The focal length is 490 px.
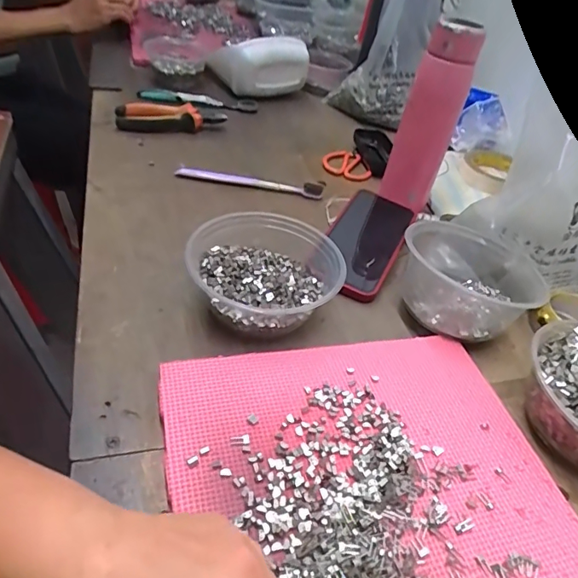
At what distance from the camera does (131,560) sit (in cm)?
20.6

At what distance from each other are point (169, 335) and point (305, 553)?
0.21m

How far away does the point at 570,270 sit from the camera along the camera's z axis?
48.8 cm

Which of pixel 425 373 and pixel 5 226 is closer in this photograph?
pixel 425 373

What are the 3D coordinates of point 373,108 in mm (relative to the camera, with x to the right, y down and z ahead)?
(141, -300, 815)

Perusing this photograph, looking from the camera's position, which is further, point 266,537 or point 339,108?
point 339,108

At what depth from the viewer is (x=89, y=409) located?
0.35 metres

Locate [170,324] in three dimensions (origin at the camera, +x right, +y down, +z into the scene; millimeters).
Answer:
(-104, 31, 430)

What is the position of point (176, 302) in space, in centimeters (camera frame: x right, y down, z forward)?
(-10.2, 1.2, 44.5)

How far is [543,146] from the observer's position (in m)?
0.51

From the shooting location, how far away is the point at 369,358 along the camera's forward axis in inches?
16.32

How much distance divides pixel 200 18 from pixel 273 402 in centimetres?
110.0

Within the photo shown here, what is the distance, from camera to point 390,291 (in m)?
0.51

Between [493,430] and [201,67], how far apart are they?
750 mm

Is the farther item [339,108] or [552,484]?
[339,108]

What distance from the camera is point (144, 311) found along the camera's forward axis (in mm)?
430

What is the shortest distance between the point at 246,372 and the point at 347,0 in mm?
1205

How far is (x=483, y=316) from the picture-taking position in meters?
0.45

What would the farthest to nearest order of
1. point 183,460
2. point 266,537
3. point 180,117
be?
point 180,117 > point 183,460 > point 266,537

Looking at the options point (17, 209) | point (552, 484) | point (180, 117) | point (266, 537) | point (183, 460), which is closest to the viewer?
point (266, 537)

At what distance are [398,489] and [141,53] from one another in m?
0.88

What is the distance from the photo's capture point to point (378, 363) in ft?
1.35

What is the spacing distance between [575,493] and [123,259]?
43.3 cm
